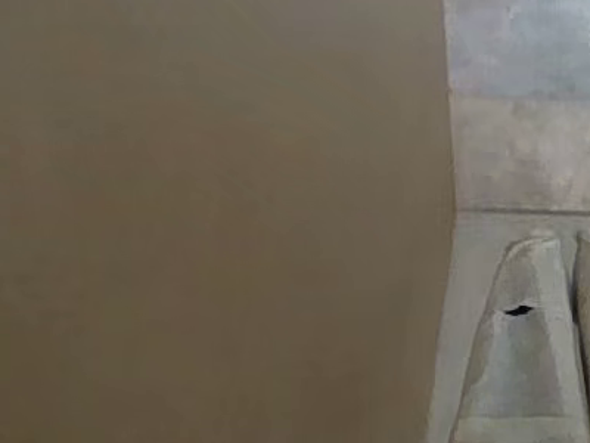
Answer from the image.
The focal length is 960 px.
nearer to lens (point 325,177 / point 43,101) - Point 43,101.
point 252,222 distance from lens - 40.1 cm.
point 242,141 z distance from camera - 38.8 cm.
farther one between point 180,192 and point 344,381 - Point 344,381.
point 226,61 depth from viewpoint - 37.0 cm.
